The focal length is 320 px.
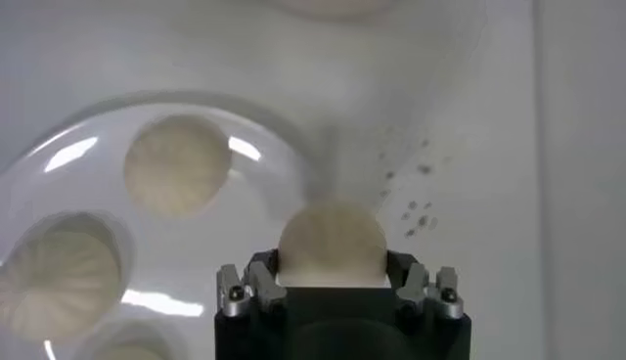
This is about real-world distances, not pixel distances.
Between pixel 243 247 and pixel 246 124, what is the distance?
13.4cm

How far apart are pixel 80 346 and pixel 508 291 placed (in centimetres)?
47.9

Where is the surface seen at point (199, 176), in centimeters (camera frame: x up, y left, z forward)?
(0.5, 12.1, 32.8)

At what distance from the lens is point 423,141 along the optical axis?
0.405 m

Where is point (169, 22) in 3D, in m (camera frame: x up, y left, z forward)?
(0.174, 0.161, 0.347)

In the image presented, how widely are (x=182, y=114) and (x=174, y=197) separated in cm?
8.8

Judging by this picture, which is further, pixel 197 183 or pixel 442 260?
pixel 442 260

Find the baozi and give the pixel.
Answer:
(332,245)

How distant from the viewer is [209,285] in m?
0.327

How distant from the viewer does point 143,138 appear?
12.64 inches

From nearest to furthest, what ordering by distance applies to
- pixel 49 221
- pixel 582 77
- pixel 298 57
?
pixel 49 221 < pixel 298 57 < pixel 582 77

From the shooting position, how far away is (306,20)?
15.11 inches

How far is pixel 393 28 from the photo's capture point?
0.412 m

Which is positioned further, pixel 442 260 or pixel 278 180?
pixel 442 260

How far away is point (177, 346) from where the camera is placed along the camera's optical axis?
0.314 meters

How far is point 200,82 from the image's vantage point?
348mm

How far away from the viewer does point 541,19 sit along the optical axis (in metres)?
0.420

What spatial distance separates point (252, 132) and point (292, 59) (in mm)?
101
